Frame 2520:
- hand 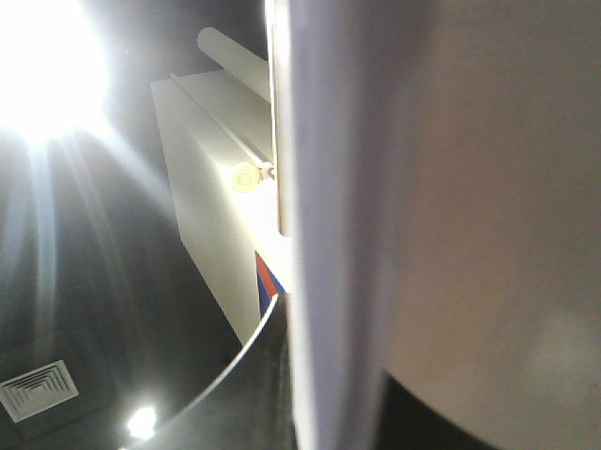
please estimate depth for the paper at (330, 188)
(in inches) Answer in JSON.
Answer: {"value_in": 3.6}
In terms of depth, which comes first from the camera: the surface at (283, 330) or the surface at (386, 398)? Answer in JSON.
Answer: {"value": "surface at (386, 398)"}
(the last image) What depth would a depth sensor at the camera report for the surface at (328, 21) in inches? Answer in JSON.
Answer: {"value_in": 2.6}
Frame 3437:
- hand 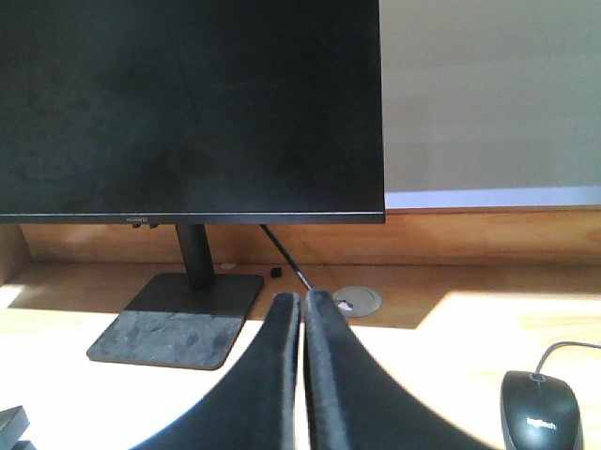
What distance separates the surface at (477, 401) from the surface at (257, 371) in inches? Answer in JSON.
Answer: {"value_in": 16.9}
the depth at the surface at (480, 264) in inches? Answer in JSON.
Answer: {"value_in": 25.5}
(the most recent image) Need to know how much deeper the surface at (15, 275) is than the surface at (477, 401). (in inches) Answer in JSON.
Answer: {"value_in": 13.5}
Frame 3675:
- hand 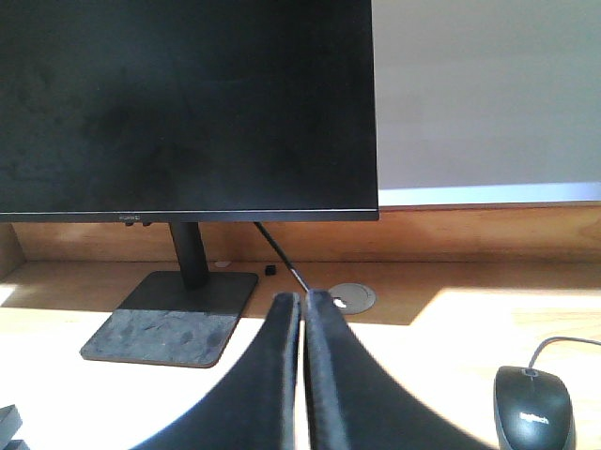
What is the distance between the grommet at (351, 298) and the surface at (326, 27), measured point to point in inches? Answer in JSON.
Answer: {"value_in": 13.6}
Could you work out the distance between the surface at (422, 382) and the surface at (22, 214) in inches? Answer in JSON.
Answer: {"value_in": 19.0}
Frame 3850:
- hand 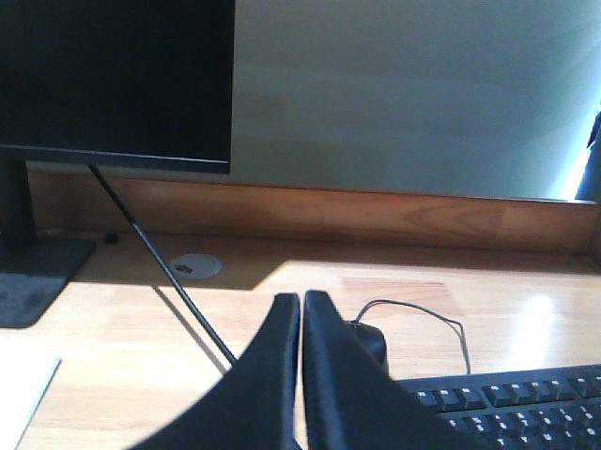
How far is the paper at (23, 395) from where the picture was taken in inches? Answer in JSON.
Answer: {"value_in": 14.4}
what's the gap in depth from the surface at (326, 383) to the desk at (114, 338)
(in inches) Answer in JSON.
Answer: {"value_in": 14.6}
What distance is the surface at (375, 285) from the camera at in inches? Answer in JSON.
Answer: {"value_in": 23.1}
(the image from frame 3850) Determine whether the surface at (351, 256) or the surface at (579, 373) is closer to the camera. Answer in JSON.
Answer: {"value": "surface at (579, 373)"}
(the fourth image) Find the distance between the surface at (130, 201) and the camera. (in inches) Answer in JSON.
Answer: {"value_in": 25.5}
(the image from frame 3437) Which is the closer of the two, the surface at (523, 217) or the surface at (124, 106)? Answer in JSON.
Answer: {"value": "surface at (124, 106)"}
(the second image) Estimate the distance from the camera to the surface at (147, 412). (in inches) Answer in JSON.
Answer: {"value_in": 18.2}
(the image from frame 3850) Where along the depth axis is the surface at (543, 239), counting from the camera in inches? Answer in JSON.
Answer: {"value_in": 27.9}
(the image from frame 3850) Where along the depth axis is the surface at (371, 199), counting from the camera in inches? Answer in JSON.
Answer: {"value_in": 26.3}
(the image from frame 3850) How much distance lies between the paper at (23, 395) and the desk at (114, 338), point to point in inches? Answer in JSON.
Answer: {"value_in": 3.7}
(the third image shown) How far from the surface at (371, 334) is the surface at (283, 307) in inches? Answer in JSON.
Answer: {"value_in": 18.1}
